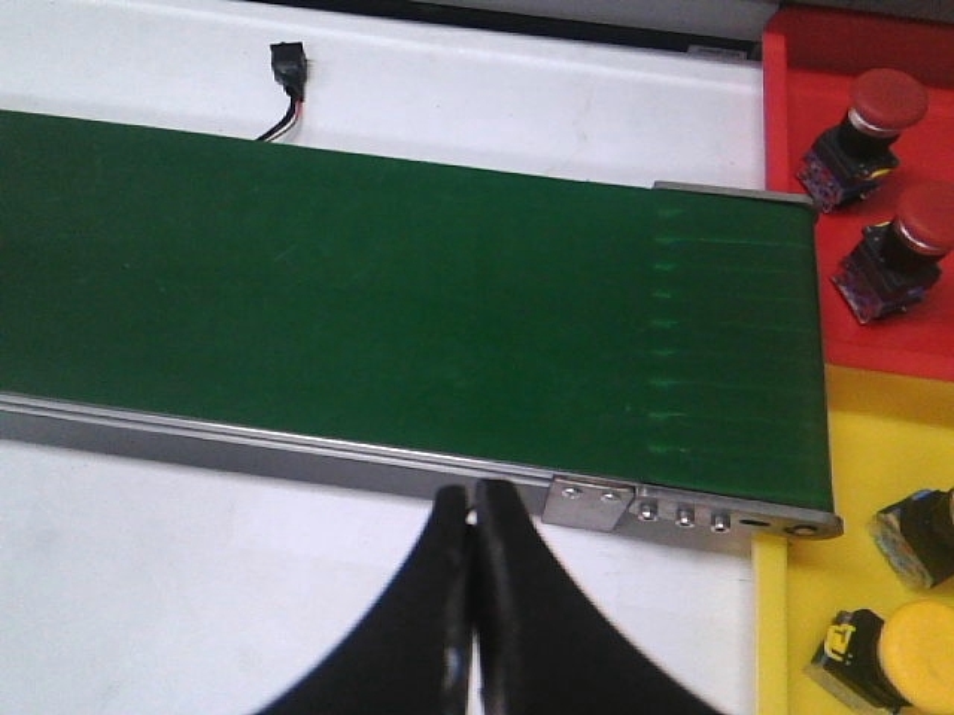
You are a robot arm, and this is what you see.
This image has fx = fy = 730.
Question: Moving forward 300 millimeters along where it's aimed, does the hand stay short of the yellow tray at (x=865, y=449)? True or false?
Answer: false

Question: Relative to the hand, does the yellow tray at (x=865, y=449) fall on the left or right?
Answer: right

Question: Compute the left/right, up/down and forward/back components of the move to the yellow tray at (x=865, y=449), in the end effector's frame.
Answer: right 190 millimeters, then down 108 millimeters, then forward 228 millimeters

